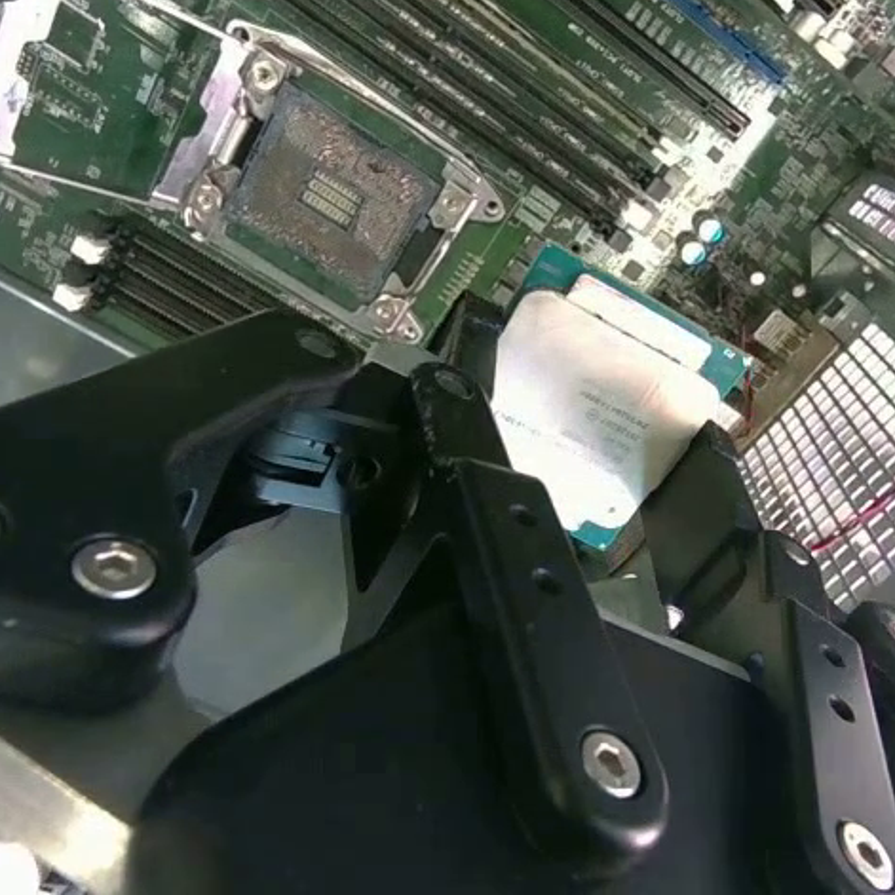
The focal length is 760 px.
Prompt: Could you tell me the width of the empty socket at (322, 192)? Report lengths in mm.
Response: roughly 58 millimeters

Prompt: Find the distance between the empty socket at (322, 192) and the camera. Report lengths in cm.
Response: Around 25.8 centimeters.

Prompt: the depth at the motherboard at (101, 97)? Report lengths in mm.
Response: It's about 245 millimeters away.

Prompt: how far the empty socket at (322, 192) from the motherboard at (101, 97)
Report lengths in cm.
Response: Just about 7.6 centimeters.

